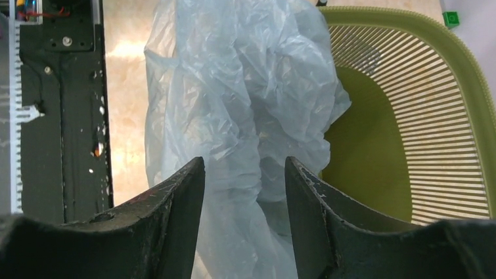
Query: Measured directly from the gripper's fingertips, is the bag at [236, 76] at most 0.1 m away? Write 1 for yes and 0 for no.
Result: 1
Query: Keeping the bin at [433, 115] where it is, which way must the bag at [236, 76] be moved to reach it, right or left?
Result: right
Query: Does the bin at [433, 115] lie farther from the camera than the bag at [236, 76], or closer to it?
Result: farther
